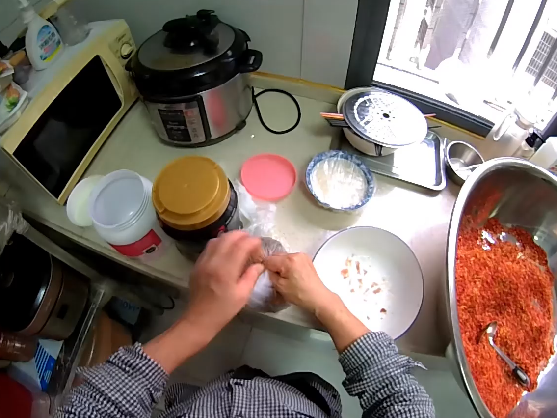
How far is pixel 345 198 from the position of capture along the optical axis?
0.600 meters

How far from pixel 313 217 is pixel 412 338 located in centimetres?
32.9

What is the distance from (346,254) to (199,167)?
0.327 meters

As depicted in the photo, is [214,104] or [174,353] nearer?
[174,353]

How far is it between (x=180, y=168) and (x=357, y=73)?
0.518 metres

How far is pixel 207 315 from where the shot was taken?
0.330 metres

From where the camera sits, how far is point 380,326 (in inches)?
20.22

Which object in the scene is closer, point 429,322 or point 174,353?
point 174,353

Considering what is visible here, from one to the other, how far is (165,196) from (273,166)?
0.310 meters

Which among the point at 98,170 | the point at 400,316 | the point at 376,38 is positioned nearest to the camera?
the point at 400,316

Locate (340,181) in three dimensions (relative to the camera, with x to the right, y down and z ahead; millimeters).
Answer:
(131, -58, 629)

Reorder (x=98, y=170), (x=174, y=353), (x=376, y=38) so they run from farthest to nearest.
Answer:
(x=98, y=170)
(x=376, y=38)
(x=174, y=353)

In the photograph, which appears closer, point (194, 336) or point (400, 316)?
point (194, 336)

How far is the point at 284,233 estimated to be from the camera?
0.606 meters

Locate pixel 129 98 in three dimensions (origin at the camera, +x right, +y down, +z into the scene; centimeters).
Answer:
(-40.1, -30.8, 71.8)

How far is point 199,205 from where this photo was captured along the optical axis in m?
0.433

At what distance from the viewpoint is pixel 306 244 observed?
0.596 meters

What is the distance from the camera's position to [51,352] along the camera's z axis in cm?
66.6

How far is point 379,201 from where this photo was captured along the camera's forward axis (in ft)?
2.197

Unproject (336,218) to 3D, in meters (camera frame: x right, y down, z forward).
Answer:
(0.125, 0.019, 0.643)

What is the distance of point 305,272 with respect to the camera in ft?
1.375

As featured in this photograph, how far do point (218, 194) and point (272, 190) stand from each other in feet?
0.714

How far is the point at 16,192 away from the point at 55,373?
0.562m
